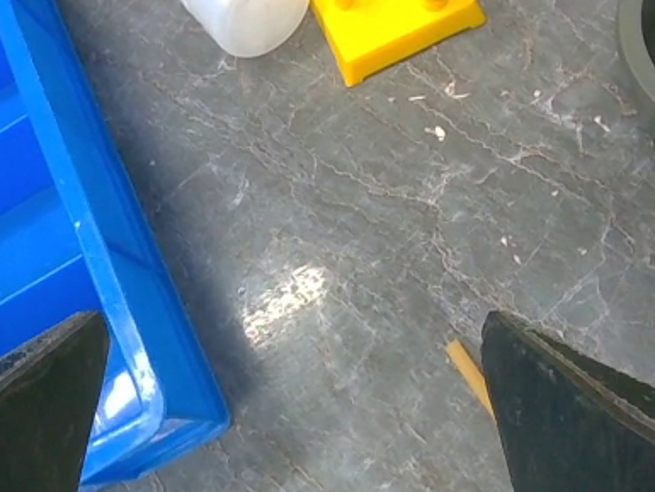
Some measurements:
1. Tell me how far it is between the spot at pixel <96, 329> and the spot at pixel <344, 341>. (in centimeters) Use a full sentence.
The Euclidean distance from the spot at pixel <96, 329> to the spot at pixel <344, 341> measures 18.4 centimeters.
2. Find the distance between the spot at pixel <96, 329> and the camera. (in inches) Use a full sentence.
Measured from the camera, the spot at pixel <96, 329> is 5.6 inches away.
